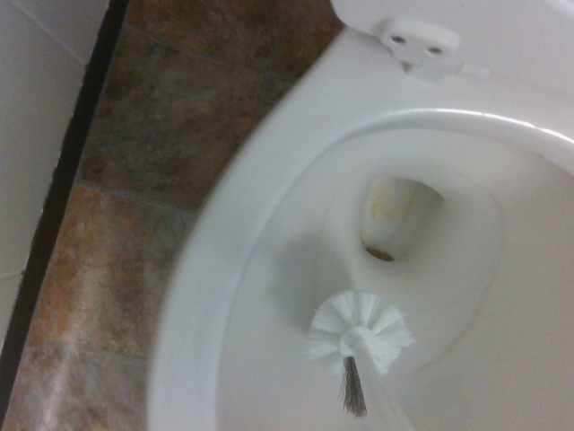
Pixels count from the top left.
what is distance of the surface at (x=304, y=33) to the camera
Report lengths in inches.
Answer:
21.7
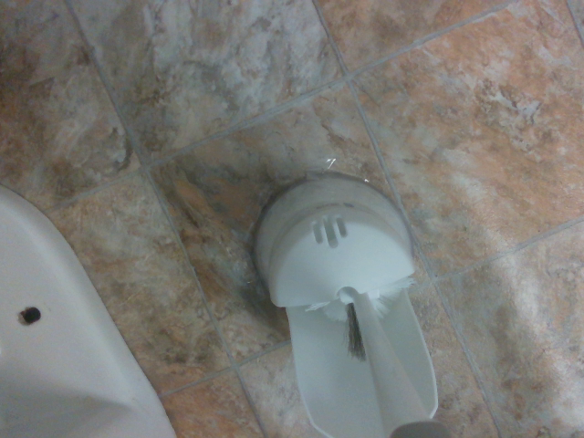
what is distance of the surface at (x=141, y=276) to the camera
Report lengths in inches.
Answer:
19.9
